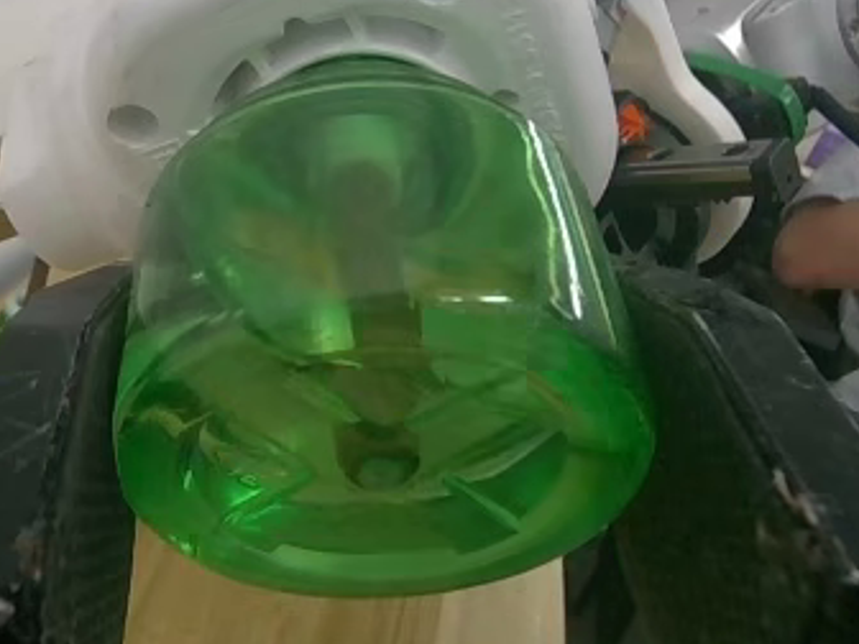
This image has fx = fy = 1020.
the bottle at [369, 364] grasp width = 4 centimetres
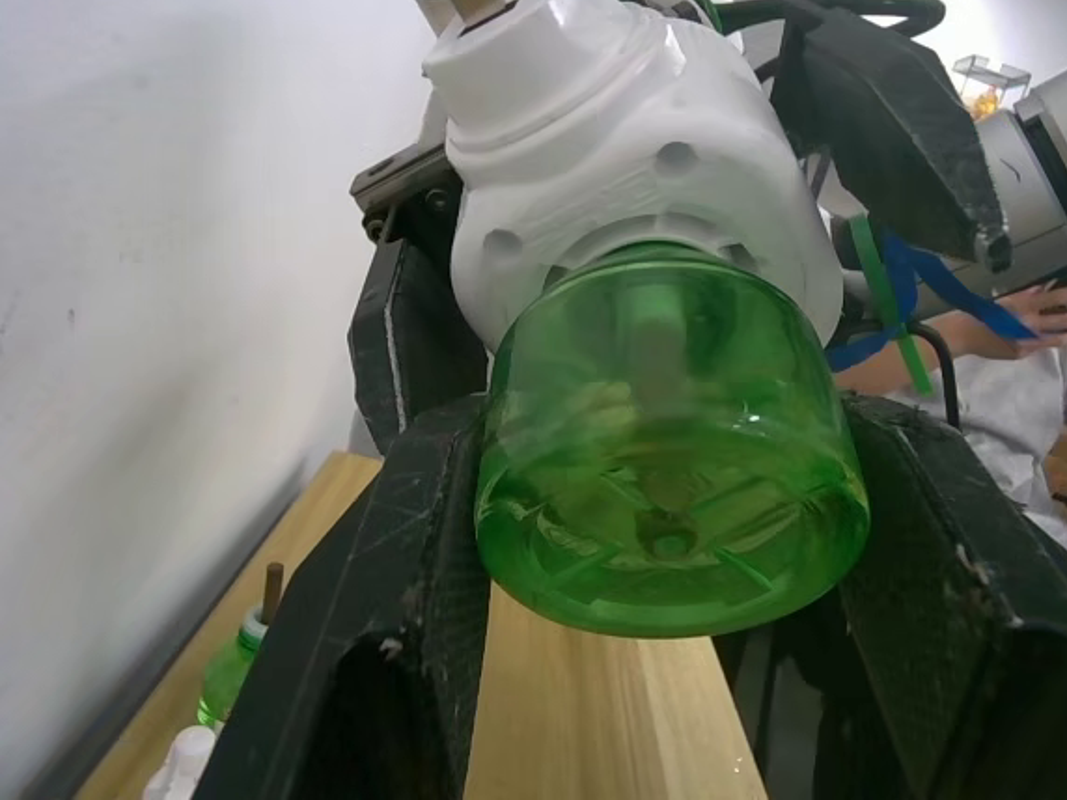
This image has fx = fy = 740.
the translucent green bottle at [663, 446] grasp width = 4 centimetres
